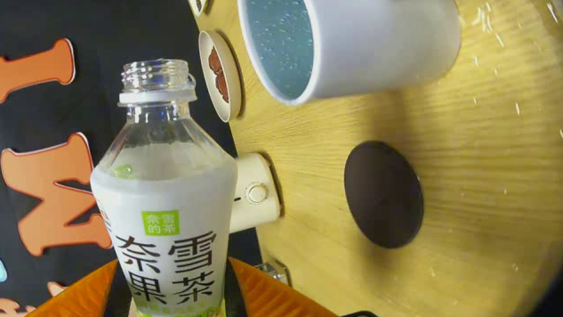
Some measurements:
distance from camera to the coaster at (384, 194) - 26.5 centimetres.
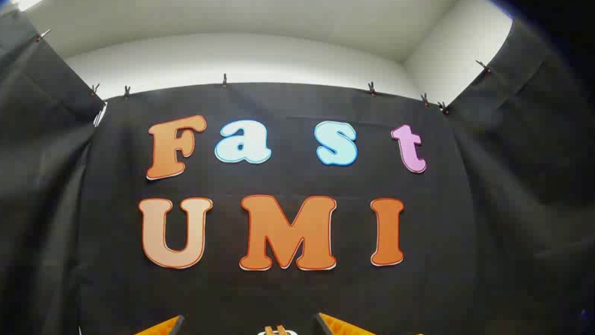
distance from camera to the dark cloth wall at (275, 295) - 72.2 centimetres.
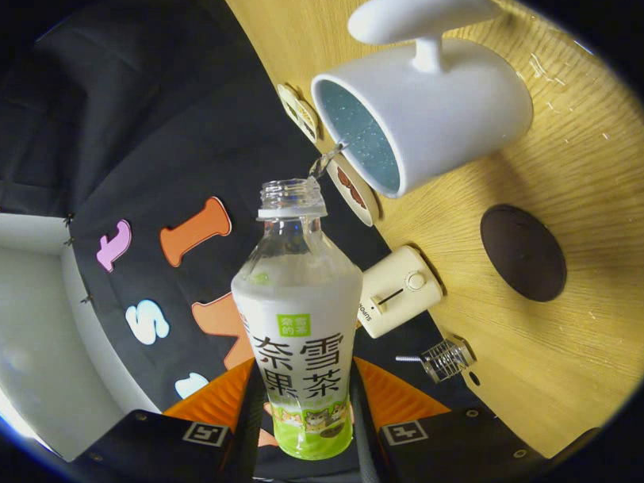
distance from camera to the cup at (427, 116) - 8.6 centimetres.
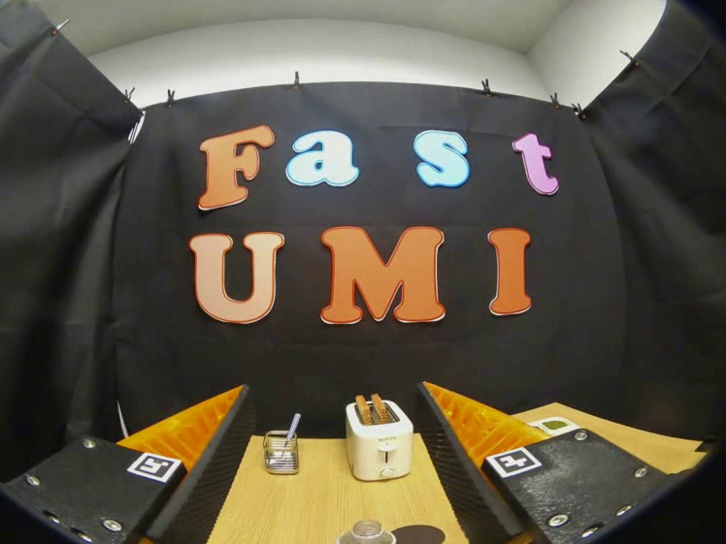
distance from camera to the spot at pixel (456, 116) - 101.1 centimetres.
